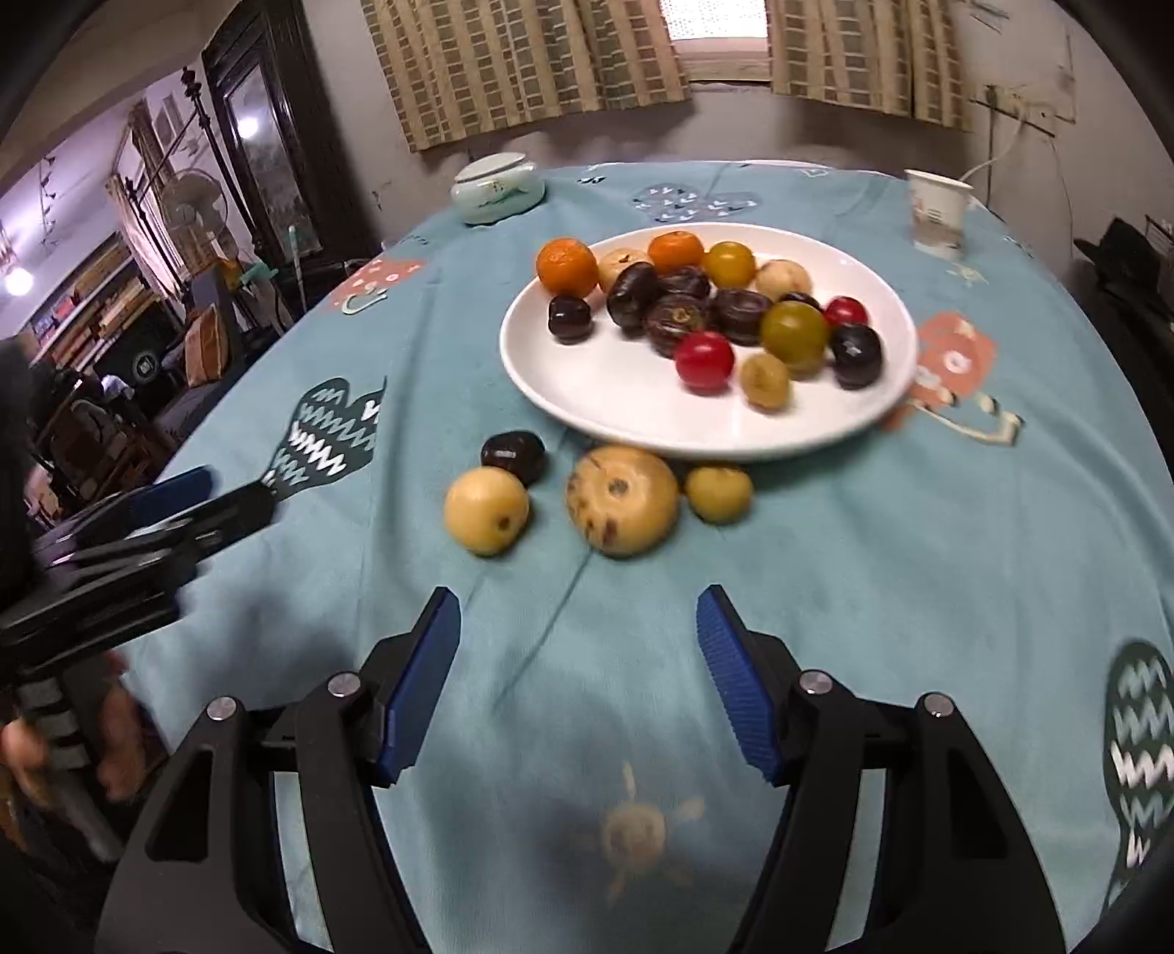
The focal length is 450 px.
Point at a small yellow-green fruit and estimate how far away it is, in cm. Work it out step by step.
Pixel: (720, 494)
Edge pixels: (686, 495), (752, 495)
Size in pixels = 752 - 686 = 66 px
Physical size ≈ 2.8 cm
Distance from the camera = focal length · physical size / size in pixels = 450 · 2.8 / 66 = 19.1 cm
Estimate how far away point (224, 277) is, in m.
1.511
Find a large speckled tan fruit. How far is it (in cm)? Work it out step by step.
Pixel: (622, 499)
Edge pixels: (566, 501), (679, 501)
Size in pixels = 679 - 566 = 113 px
Physical size ≈ 4.6 cm
Distance from the camera = focal length · physical size / size in pixels = 450 · 4.6 / 113 = 18.3 cm
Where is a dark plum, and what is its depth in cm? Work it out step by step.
Pixel: (514, 457)
Edge pixels: (488, 438), (545, 468)
Size in pixels = √((545 - 488)² + (468 - 438)²) = 64 px
Physical size ≈ 3.3 cm
Distance from the camera = focal length · physical size / size in pixels = 450 · 3.3 / 64 = 23.2 cm
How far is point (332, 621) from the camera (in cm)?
19.5
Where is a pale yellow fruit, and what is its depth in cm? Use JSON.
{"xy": [486, 510], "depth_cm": 19.0}
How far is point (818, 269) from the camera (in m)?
0.269
